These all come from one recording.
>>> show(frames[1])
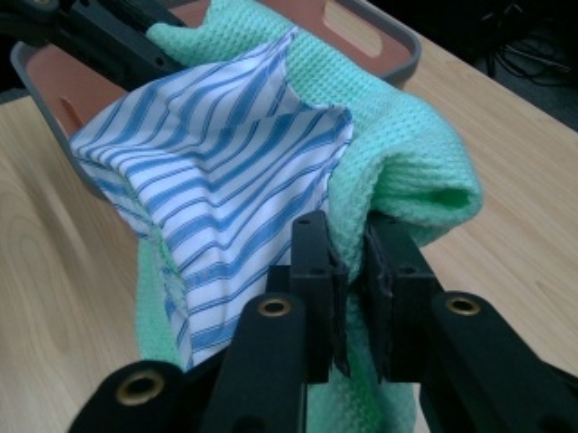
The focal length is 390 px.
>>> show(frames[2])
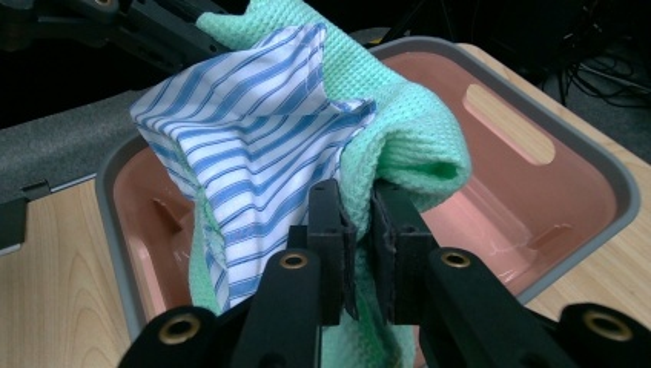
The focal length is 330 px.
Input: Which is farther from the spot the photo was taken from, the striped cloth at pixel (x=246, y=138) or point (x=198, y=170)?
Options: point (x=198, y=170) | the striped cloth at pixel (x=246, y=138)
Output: the striped cloth at pixel (x=246, y=138)
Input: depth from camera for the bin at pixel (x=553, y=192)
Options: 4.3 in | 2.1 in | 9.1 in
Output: 9.1 in
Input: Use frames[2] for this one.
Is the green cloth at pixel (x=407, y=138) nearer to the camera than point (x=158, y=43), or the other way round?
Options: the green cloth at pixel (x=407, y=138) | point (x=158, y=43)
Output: the green cloth at pixel (x=407, y=138)
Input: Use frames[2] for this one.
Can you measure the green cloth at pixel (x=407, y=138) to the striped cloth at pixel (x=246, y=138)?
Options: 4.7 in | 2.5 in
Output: 2.5 in
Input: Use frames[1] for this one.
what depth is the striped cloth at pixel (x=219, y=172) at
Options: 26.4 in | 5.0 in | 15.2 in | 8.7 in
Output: 5.0 in
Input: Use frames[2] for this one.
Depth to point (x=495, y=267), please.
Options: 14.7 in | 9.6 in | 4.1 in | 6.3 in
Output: 9.6 in
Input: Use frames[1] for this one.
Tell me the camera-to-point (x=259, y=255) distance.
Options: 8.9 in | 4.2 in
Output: 4.2 in
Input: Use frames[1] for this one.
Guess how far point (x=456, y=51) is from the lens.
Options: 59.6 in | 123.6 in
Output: 59.6 in
